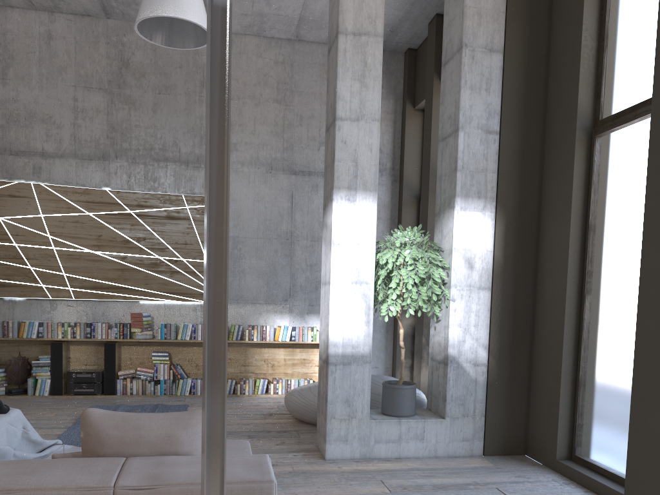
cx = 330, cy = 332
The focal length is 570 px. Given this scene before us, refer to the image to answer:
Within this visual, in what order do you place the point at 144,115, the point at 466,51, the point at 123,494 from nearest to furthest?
the point at 123,494
the point at 466,51
the point at 144,115

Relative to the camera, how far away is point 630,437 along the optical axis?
4141mm

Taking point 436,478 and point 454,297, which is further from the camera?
point 454,297

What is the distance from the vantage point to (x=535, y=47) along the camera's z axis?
523 centimetres

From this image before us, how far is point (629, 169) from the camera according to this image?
4478mm

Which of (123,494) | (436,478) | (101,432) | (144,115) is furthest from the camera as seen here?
(144,115)

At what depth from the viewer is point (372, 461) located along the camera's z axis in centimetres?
519

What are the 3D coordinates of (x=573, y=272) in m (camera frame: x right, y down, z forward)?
(2.13, -0.53, 4.93)

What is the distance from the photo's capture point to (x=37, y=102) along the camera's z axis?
7.56 meters

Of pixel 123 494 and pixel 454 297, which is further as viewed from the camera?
pixel 454 297

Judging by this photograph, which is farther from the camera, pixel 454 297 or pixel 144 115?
pixel 144 115

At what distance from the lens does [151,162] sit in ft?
25.9

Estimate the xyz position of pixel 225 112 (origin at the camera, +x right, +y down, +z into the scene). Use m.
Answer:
(-0.28, -0.60, 1.54)

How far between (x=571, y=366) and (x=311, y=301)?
4.30m

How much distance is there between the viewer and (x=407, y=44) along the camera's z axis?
26.8 ft

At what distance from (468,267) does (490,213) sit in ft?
1.77

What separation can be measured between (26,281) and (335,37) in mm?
5212

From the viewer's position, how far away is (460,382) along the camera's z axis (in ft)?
17.6

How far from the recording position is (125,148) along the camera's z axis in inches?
308

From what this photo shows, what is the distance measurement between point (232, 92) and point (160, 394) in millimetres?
4389

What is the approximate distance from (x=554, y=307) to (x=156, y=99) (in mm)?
6011

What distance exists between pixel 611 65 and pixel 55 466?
504 centimetres

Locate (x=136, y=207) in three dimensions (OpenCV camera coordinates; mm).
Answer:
(-2689, -1747, 7872)
